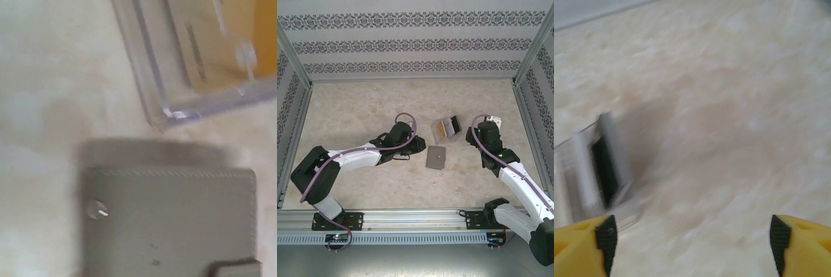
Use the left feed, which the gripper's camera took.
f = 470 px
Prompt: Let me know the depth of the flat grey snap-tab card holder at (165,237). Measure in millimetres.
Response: 180mm

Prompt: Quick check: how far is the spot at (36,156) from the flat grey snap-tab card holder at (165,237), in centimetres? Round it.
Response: 6cm

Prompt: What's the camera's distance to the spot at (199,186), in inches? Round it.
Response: 7in

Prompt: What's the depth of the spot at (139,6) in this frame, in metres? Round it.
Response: 0.20m

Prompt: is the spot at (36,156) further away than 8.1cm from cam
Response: yes

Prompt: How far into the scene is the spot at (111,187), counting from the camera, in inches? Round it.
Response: 7in

